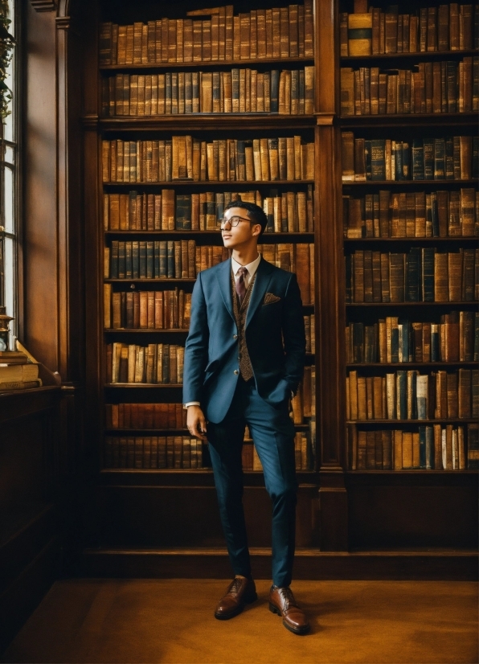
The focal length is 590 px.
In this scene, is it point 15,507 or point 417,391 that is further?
point 417,391

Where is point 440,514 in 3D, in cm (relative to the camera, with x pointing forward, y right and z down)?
(313, 106, 96)

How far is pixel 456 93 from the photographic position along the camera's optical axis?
10.1 ft

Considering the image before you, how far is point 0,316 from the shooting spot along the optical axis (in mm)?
2535

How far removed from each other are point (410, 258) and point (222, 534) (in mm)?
1773

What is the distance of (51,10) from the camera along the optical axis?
3025mm

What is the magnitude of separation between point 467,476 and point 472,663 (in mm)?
1067

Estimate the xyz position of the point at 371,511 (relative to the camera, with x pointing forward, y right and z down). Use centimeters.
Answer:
(314, 70, 95)

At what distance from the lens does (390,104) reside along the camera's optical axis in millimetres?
3107

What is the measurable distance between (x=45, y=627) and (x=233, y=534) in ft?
2.84

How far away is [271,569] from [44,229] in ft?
6.85

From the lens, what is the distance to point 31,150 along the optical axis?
306cm

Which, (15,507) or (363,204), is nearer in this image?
(15,507)

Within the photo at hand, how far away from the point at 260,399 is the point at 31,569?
1256 mm

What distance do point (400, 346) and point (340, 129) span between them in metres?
1.18

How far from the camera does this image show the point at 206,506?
3186 millimetres

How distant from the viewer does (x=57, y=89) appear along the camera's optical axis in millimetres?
3027

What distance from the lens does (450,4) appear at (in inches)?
121

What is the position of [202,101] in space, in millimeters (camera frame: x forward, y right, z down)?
(3162, -199, -1224)

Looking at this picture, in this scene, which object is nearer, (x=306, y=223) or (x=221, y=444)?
(x=221, y=444)

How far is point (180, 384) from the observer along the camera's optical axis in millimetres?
3139
